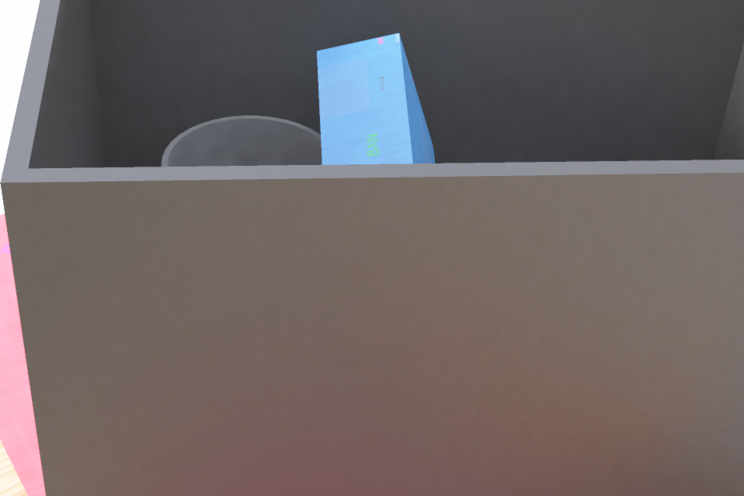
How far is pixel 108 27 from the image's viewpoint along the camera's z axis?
67.5 cm

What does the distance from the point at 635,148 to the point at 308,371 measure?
0.336 metres

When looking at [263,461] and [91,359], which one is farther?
[263,461]

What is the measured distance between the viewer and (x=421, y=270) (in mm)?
474

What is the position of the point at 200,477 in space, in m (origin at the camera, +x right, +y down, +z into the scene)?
(-0.071, 0.096, 0.529)

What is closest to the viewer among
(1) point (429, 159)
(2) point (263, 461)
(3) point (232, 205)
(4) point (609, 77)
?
(3) point (232, 205)

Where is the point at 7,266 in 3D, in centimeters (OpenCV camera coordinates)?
(-21.3, 1.1, 74.3)

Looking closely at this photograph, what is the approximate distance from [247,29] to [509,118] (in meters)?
0.162

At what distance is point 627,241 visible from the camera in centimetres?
47.6

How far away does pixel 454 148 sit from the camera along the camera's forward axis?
0.746 m

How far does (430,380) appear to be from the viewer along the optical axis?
50.9 centimetres

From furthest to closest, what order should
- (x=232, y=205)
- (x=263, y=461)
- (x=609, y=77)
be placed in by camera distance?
(x=609, y=77)
(x=263, y=461)
(x=232, y=205)

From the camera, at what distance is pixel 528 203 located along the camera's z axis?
46.0cm

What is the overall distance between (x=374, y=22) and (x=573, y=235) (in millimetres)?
259

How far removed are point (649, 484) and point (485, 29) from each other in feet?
0.888

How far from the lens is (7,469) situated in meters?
0.622

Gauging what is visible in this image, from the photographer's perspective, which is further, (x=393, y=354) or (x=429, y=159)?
(x=429, y=159)

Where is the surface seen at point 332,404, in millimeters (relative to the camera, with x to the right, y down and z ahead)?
(-16, 63, 512)

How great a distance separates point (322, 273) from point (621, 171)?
11.5 cm

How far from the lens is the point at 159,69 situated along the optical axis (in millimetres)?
694

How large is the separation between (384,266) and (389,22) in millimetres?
256

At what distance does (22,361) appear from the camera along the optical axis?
0.680 m
